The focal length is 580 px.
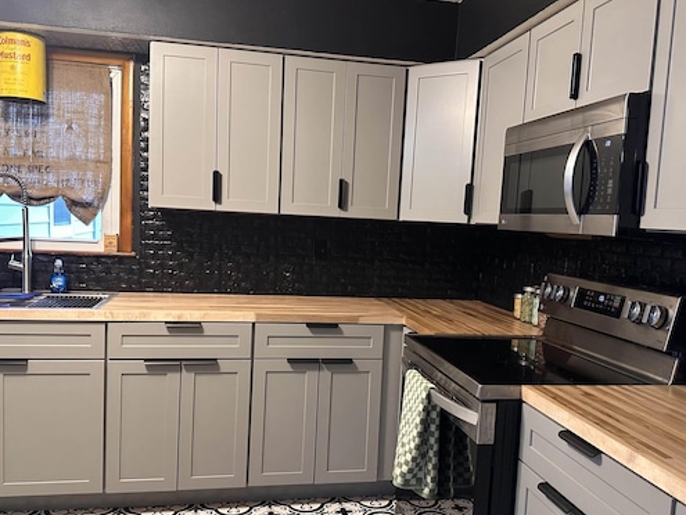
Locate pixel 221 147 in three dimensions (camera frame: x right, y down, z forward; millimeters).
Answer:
(-582, -525, 2799)

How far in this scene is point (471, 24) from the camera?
2842 millimetres

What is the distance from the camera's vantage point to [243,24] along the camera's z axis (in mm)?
2776

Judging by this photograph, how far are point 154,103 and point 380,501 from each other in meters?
2.16

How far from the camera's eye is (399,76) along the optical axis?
116 inches

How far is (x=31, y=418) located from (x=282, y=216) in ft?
4.96

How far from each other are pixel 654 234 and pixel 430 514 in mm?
1228

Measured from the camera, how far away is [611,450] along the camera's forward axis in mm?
1210

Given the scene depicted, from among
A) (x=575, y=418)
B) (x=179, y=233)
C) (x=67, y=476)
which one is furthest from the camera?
(x=179, y=233)

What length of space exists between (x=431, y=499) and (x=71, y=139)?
246 centimetres

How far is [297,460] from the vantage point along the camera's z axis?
267 cm

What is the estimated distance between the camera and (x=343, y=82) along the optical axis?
2.89 m

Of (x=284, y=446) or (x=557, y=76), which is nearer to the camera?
(x=557, y=76)

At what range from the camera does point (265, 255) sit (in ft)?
10.4

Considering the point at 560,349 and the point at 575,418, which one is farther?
the point at 560,349

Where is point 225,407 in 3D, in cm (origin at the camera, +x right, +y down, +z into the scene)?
(-53, 68, 259)

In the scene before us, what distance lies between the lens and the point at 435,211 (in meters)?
2.87

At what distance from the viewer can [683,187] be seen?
1473mm

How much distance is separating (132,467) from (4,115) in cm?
183

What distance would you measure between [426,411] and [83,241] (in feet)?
6.83

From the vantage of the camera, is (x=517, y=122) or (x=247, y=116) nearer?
(x=517, y=122)

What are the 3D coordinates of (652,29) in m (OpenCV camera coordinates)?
(0.85, -0.62, 1.59)

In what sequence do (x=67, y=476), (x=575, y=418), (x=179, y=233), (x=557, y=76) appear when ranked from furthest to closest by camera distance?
(x=179, y=233), (x=67, y=476), (x=557, y=76), (x=575, y=418)
